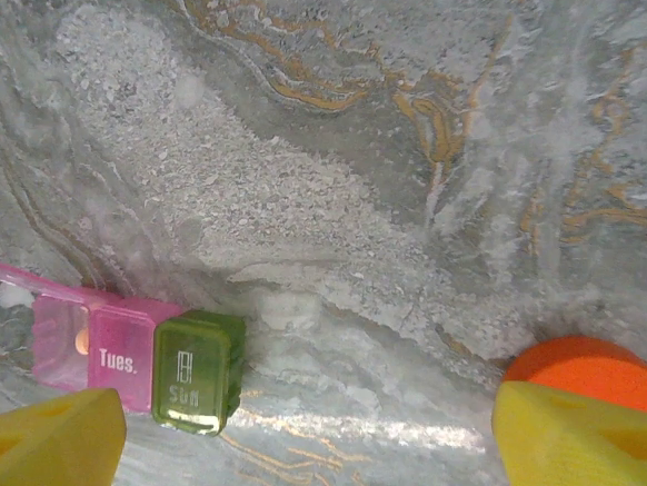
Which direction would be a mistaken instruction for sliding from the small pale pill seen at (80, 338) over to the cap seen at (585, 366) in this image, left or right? left
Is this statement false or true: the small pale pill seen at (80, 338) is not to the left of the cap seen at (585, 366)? false
